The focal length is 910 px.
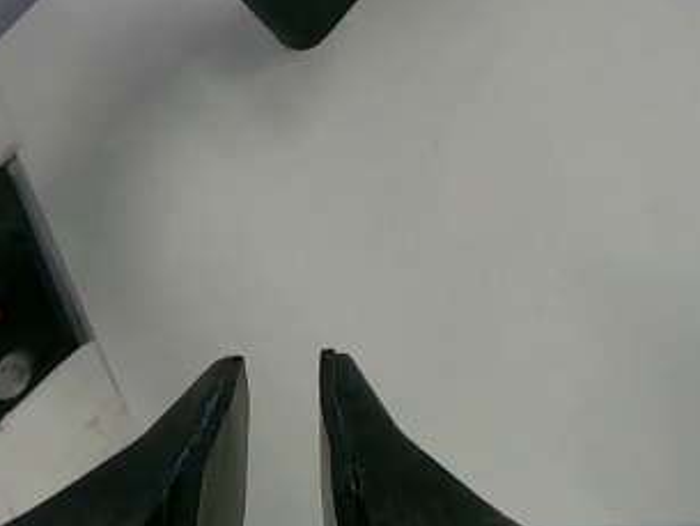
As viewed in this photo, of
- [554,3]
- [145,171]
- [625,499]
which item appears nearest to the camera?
[625,499]

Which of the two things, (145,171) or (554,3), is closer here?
(554,3)

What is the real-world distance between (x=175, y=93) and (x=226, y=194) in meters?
0.10

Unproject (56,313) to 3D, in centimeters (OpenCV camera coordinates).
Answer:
(-15.8, 2.7, 48.2)

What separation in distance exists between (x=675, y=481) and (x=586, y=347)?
56 millimetres

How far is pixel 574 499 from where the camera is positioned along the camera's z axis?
29.7 cm

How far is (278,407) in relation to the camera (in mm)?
379

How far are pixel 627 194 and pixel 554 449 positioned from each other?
0.332ft

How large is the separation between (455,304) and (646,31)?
13.9 cm

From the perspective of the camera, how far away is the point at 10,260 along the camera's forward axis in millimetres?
511

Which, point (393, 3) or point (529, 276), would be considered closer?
point (529, 276)

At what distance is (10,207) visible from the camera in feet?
1.84

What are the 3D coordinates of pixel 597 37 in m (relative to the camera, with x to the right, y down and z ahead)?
(0.105, -0.096, 0.388)

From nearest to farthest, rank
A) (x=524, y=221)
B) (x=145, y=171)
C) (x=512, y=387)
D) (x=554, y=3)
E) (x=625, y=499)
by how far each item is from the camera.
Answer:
(x=625, y=499) → (x=512, y=387) → (x=524, y=221) → (x=554, y=3) → (x=145, y=171)

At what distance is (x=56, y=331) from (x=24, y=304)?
3.9 cm

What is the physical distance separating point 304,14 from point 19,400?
0.25 m

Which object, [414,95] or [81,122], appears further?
[81,122]

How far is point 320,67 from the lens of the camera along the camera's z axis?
476 mm

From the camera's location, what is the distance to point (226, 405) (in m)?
0.12

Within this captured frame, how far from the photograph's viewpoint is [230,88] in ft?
1.68

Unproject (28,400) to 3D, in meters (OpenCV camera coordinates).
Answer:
(-0.167, 0.072, 0.465)

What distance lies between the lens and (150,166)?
513 millimetres

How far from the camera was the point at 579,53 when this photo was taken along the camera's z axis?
38.9 cm
